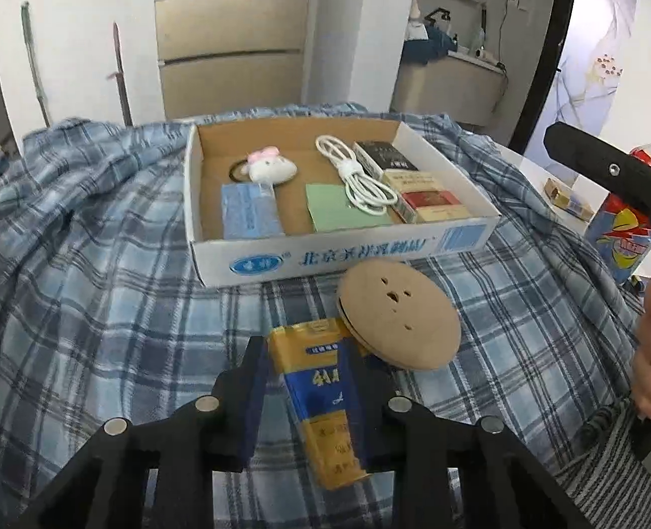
[INFO] 3D distance between the little plush bunny at pixel (272, 168) and the cardboard box at pixel (352, 253): 4.3 inches
[INFO] more distant of the cardboard box at pixel (352, 253) / the little plush bunny at pixel (272, 168): The little plush bunny
[INFO] sensor-to-point at (380, 199) distance: 10.5 inches
[INFO] sensor-to-plaid cloth at pixel (75, 309) distance: 5.7 inches
[INFO] 3D distance between the plaid cloth at pixel (75, 309) and the point at (297, 176): 8.7 inches
[INFO] dist the point at (329, 244) to the point at (326, 86): 58.3 inches
[INFO] the point at (95, 337) distance from the point at (343, 527): 6.9 inches
[INFO] the point at (297, 176) camera range: 11.3 inches
